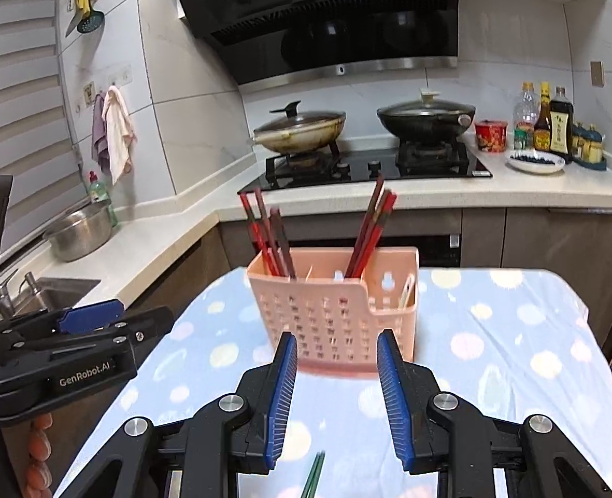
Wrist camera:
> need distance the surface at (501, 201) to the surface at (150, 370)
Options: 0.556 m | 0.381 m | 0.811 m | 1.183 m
0.811 m
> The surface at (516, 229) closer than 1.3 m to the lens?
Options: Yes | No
Yes
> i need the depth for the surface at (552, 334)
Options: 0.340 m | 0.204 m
0.340 m
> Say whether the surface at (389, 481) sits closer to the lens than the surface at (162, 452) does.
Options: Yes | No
No
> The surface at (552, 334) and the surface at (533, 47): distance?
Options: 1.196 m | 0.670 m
1.196 m
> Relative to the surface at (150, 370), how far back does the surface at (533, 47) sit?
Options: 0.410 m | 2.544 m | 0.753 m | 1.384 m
0.410 m
